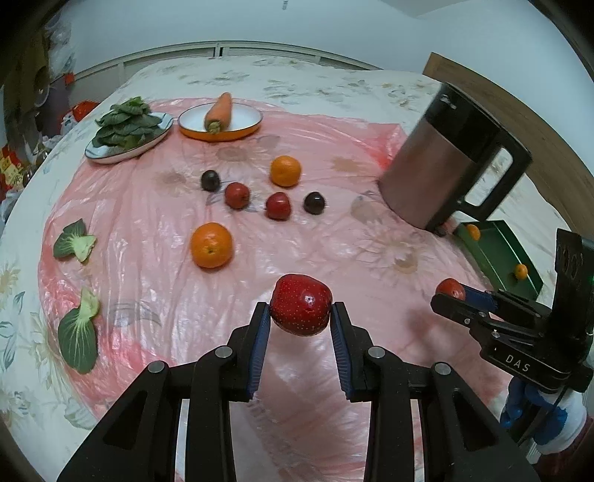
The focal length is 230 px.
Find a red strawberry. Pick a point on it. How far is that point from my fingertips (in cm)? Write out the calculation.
Where the fingertips would meet: pixel (297, 309), depth: about 13.1 cm
Red strawberry: pixel (300, 309), depth: about 11.0 cm
Ahead = object depth - fingertip depth = 11.0 - 13.1 = -2.1 cm
Right of the fingertips: about 0.2 cm
Down from the fingertips: about -0.5 cm
Total distance = sqrt(ahead^2 + right^2 + down^2) = sqrt((-2.1)^2 + 0.2^2 + (-0.5)^2) = 2.2 cm
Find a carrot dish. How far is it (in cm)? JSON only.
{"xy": [219, 121], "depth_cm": 32.4}
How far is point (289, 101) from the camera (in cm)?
51.9
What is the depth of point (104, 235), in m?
0.190
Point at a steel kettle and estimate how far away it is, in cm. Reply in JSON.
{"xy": [441, 159], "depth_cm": 26.2}
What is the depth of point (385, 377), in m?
0.064
